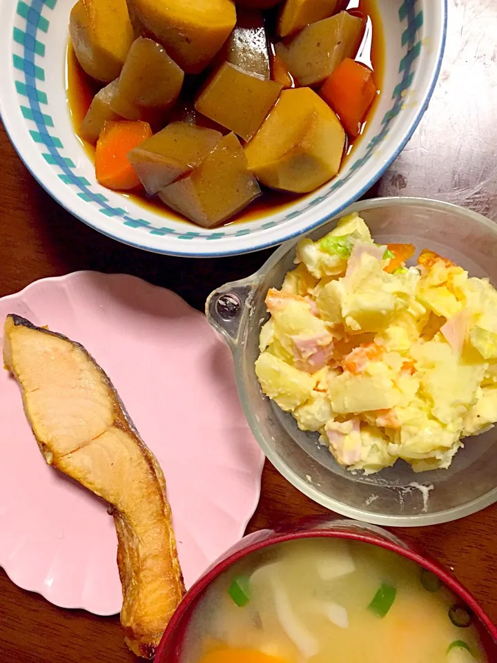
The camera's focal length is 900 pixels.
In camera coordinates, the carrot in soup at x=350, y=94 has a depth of 15.8 inches.
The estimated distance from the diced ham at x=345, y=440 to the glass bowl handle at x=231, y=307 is 3.1 inches.
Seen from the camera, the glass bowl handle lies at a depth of 16.1 inches.
